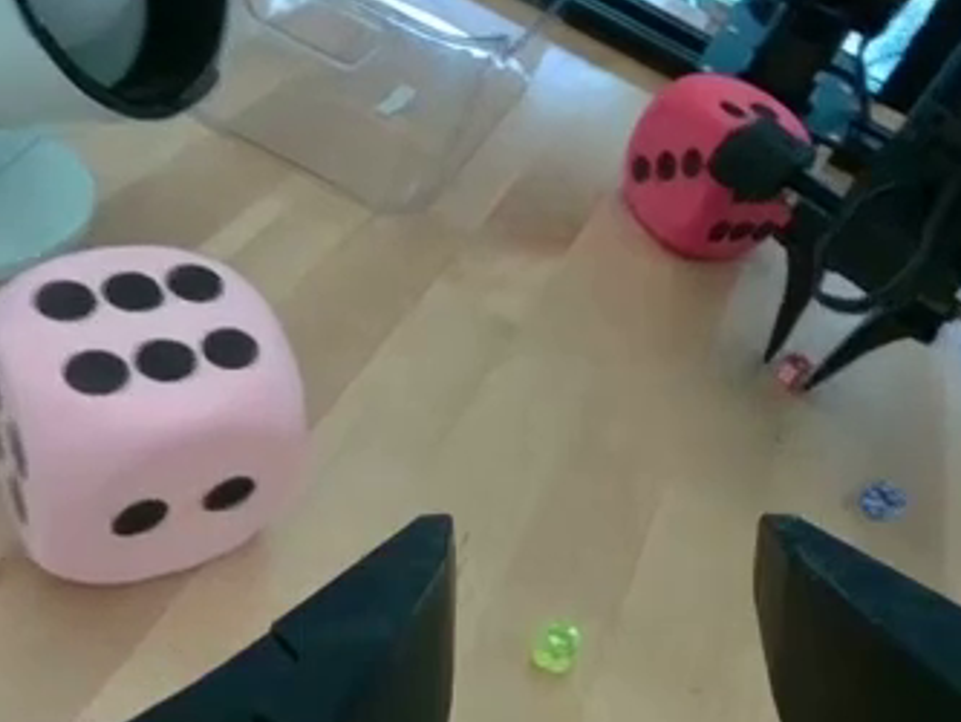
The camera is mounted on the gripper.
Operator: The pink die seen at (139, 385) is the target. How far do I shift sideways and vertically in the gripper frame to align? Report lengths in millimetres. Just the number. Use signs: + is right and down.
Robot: -124, 39
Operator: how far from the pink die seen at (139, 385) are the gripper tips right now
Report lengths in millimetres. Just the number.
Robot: 216
